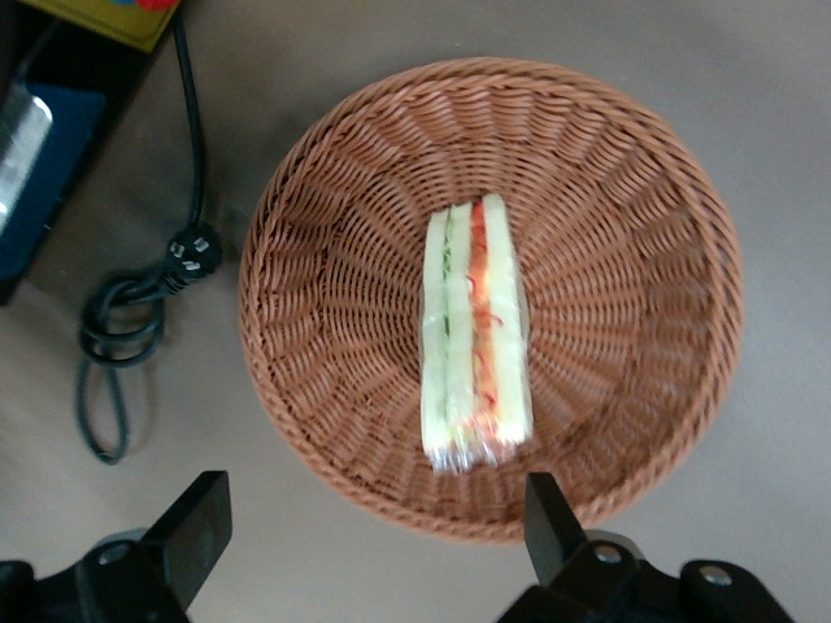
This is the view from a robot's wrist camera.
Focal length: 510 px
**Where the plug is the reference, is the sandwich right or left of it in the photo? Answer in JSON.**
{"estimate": "right"}

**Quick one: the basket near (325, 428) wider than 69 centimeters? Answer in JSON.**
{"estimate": false}

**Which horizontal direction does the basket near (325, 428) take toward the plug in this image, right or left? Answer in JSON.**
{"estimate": "left"}

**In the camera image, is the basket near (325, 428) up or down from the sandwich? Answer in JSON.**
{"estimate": "down"}

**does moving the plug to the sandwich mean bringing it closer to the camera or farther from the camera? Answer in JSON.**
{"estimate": "closer"}

